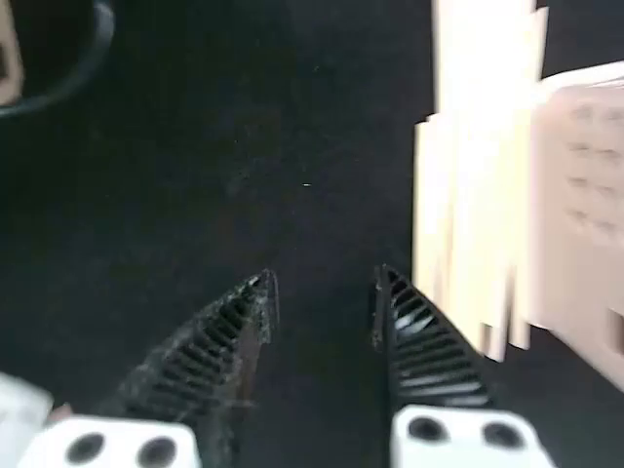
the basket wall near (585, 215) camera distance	21 centimetres
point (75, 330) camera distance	23 centimetres
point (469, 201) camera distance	24 centimetres
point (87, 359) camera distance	23 centimetres
